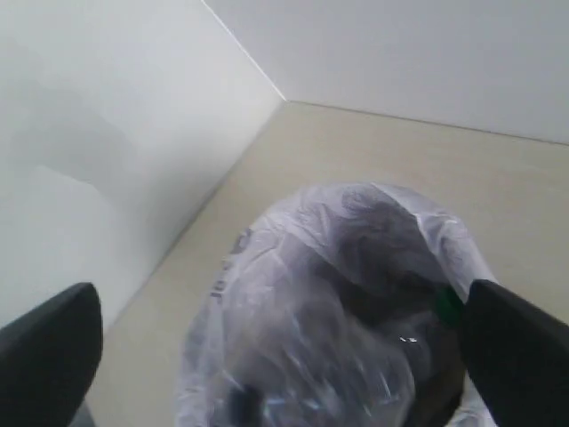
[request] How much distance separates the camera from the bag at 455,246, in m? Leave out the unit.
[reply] 0.289
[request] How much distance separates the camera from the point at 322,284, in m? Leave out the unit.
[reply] 0.460
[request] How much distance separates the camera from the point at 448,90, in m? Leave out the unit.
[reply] 0.589
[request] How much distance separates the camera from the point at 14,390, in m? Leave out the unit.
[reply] 0.084
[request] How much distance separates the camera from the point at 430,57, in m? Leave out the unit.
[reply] 0.548
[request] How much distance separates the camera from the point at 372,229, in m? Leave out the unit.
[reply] 0.405
